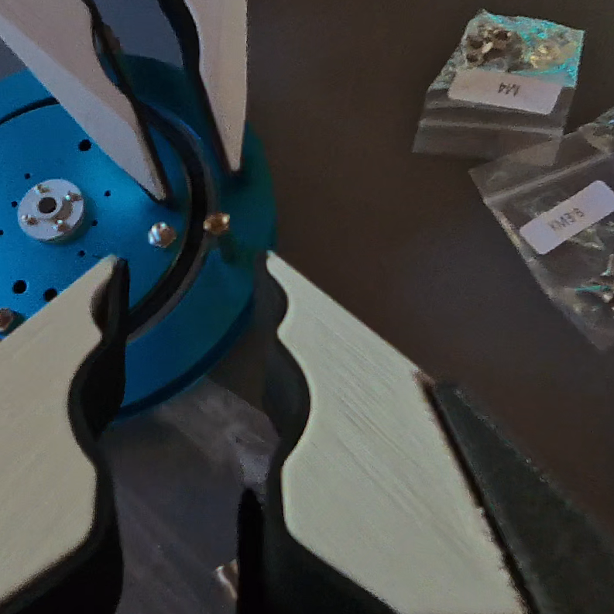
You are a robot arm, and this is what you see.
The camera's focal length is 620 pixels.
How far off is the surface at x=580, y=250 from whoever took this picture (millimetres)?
196 millimetres.
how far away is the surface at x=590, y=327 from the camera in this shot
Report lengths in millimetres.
186 millimetres.
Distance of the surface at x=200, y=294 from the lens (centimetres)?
16.4 centimetres.
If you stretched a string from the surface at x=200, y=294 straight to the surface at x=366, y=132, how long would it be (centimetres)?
8.7 centimetres.
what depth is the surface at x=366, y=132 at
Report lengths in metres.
0.213 metres.
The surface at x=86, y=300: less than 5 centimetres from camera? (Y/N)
N.
